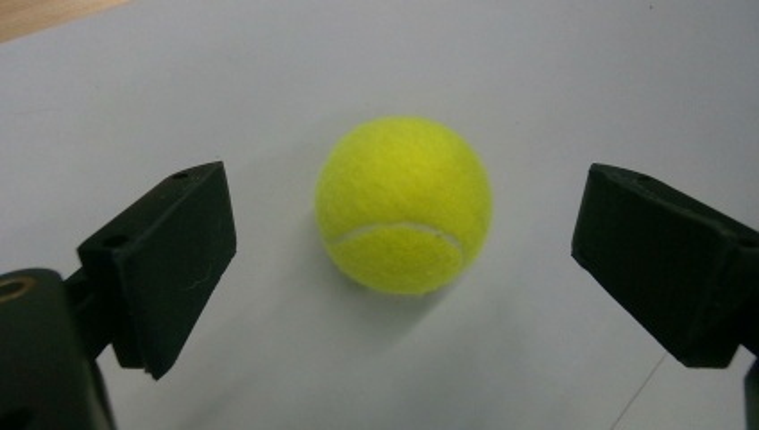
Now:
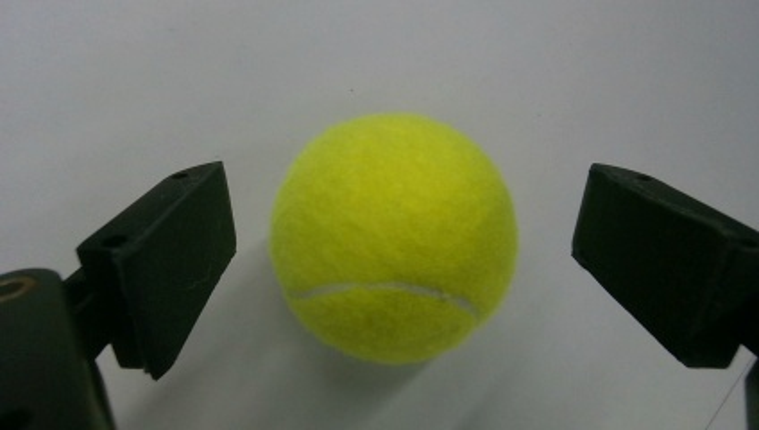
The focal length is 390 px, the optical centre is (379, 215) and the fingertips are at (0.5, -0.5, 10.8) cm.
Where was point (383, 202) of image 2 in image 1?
[397, 170]
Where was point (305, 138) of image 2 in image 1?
[331, 141]
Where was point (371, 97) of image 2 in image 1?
[381, 110]
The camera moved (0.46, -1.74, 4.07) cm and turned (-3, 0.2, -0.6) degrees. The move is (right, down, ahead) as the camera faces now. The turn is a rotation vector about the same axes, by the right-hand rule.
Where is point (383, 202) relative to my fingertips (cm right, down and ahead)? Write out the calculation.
Same point in image 1: (397, 170)
Lens distortion: small
With the camera's turn undone = (397, 170) rotated by (3, -0.2, 0.6) degrees = (396, 149)
Shift in y = 149 - 202 = -53 px
Pixels from centre = 149 - 215 = -66 px
Depth = (focal length × move down - pixels from centre × move ahead) / shift = (390 × (-1.74) - (-66) × 4.07) / (-53) = (-678.6 - (-268.62)) / (-53) = -409.98 / (-53) = 7.7 cm
Right of the camera = (x - centre x) × depth / focal length = (383 - 379) × 7.7 / 390 = 0.1 cm
Down from the camera = (y - centre y) × depth / focal length = (202 - 215) × 7.7 / 390 = -0.3 cm
From the fingertips = (right, down, depth) - fingertips = (0.1, -0.3, 7.7) - (0.5, -0.5, 10.8) = (-0.4, 0.2, -3.1) cm
Would closing now pinch that exact spot? maybe
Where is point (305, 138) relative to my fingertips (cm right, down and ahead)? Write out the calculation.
Same point in image 1: (331, 141)
Lens distortion: small
With the camera's turn undone = (331, 141) rotated by (3, -0.2, 0.6) degrees = (330, 119)
Shift in x = 330 - 305 = 25 px
Pixels from centre = 330 - 379 = -49 px
Depth = (focal length × move right - pixels from centre × move ahead) / shift = (390 × 0.46 - (-49) × 4.07) / 25 = (179.4 - (-199.43)) / 25 = 378.83 / 25 = 15.2 cm
Right of the camera = (x - centre x) × depth / focal length = (305 - 379) × 15.2 / 390 = -2.9 cm
Down from the camera = (y - centre y) × depth / focal length = (138 - 215) × 15.2 / 390 = -3.0 cm
From the fingertips = (right, down, depth) - fingertips = (-2.9, -3.0, 15.2) - (0.5, -0.5, 10.8) = (-3.4, -2.5, 4.4) cm
Would closing now pinch that exact spot? no
